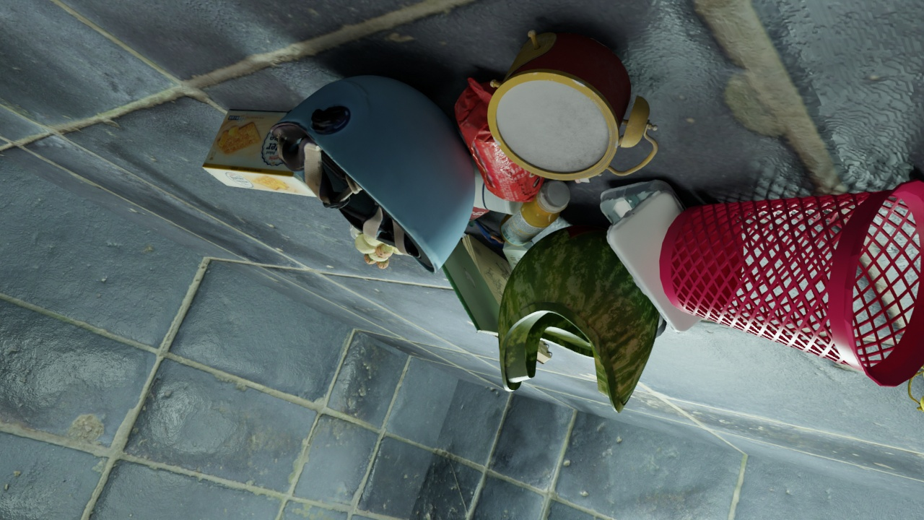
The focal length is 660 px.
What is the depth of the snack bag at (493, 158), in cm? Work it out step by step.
Opposite edges: (468, 78), (533, 199)
Actual size ≈ 15.1 cm
Size in pixels = √((533 - 468)² + (199 - 78)²) = 137 px
Depth = focal length × actual size / size in pixels = 660 × 15.1 / 137 = 72.7 cm
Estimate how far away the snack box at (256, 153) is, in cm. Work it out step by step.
Opposite edges: (228, 111), (314, 196)
Actual size ≈ 17.8 cm
Size in pixels = √((314 - 228)² + (196 - 111)²) = 121 px
Depth = focal length × actual size / size in pixels = 660 × 17.8 / 121 = 97.1 cm
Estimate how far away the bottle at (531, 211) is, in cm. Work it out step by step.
Opposite edges: (506, 242), (565, 183)
Actual size ≈ 11.5 cm
Size in pixels = √((565 - 506)² + (242 - 183)²) = 83 px
Depth = focal length × actual size / size in pixels = 660 × 11.5 / 83 = 91.4 cm
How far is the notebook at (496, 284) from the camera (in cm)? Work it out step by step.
Opposite edges: (471, 235), (547, 361)
Actual size ≈ 25.9 cm
Size in pixels = √((547 - 471)² + (361 - 235)²) = 147 px
Depth = focal length × actual size / size in pixels = 660 × 25.9 / 147 = 116.3 cm
